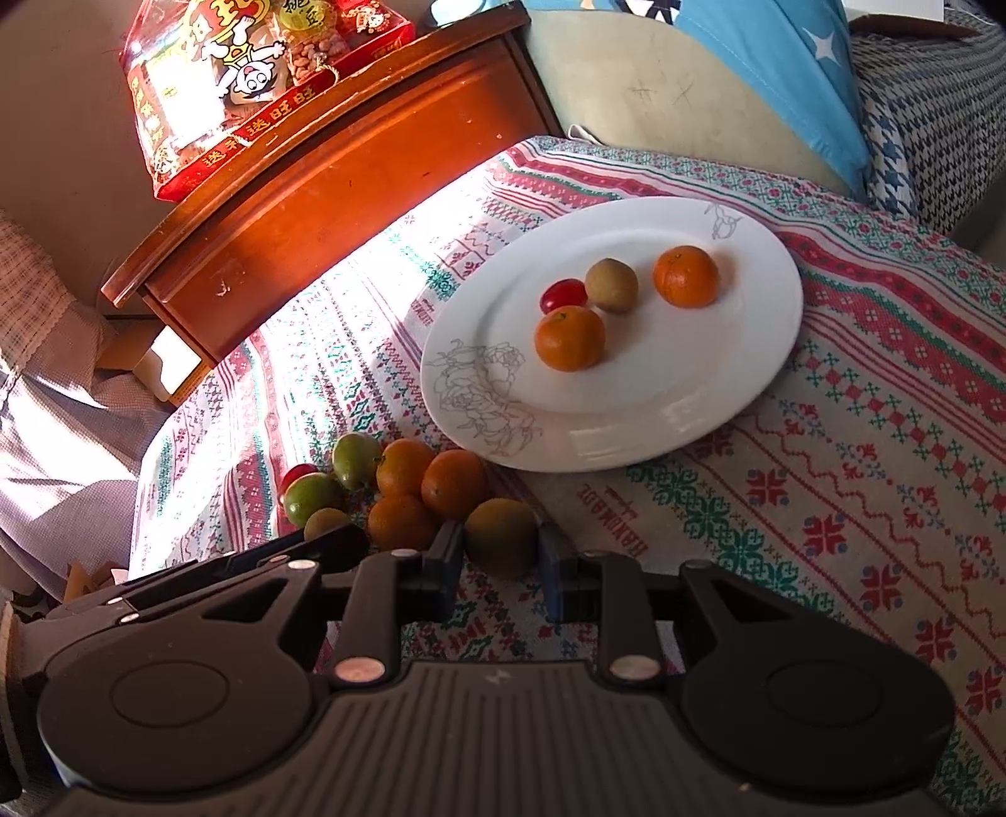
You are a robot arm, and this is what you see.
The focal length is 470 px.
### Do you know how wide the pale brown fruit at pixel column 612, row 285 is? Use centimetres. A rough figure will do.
3 centimeters

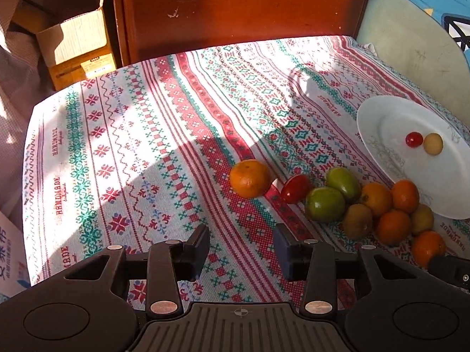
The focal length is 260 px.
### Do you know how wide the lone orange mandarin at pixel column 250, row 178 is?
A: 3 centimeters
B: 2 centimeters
A

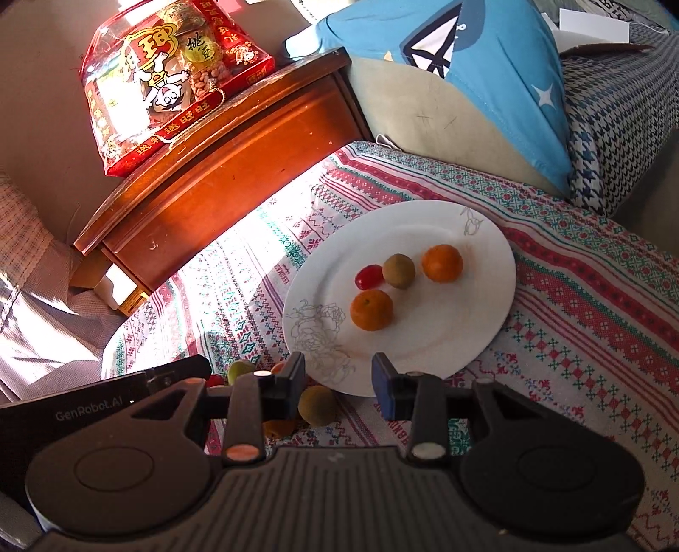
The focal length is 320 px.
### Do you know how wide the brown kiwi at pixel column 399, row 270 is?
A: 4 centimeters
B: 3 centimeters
B

